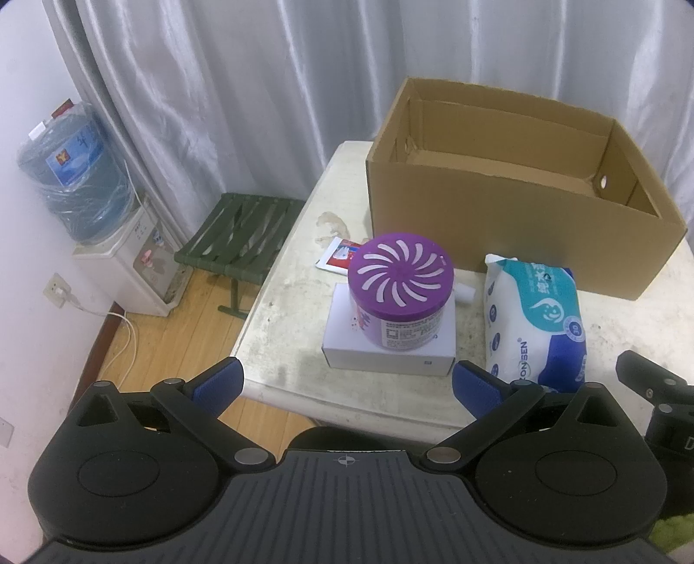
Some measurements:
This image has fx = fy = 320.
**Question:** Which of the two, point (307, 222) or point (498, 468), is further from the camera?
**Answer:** Point (307, 222).

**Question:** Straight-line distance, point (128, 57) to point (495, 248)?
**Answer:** 31 inches.

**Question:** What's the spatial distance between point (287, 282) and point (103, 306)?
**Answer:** 38 inches.

